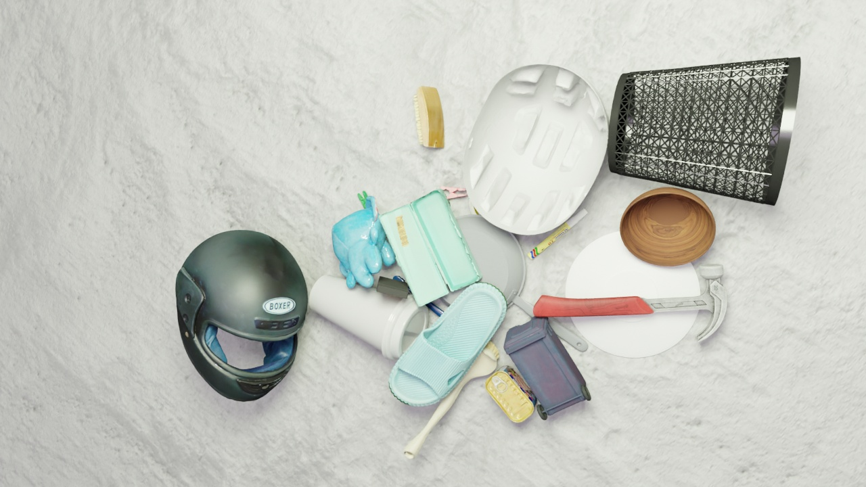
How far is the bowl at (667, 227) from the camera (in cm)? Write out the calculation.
Edge pixels: (619, 226), (715, 226)
Physical size across the line of sight ≈ 16.1 cm
Size in pixels = 715 − 619 = 96 px
Focal length ≈ 620 px
Depth = focal length × physical size ÷ size in pixels = 620 × 16.1 ÷ 96 = 104.0 cm
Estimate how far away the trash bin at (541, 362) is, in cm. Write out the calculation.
Edge pixels: (522, 324), (567, 407)
Physical size across the line of sight ≈ 16.9 cm
Size in pixels = √((567 − 522)² + (407 − 324)²) = 94 px
Depth = focal length × physical size ÷ size in pixels = 620 × 16.9 ÷ 94 = 111.5 cm
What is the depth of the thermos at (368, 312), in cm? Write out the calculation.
Edge pixels: (319, 277), (415, 338)
Physical size across the line of sight ≈ 22.3 cm
Size in pixels = √((415 − 319)² + (338 − 277)²) = 114 px
Depth = focal length × physical size ÷ size in pixels = 620 × 22.3 ÷ 114 = 121.3 cm
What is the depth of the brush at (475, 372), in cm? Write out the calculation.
Edge pixels: (497, 348), (409, 459)
Physical size across the line of sight ≈ 26.7 cm
Size in pixels = √((497 − 409)² + (459 − 348)²) = 142 px
Depth = focal length × physical size ÷ size in pixels = 620 × 26.7 ÷ 142 = 116.6 cm
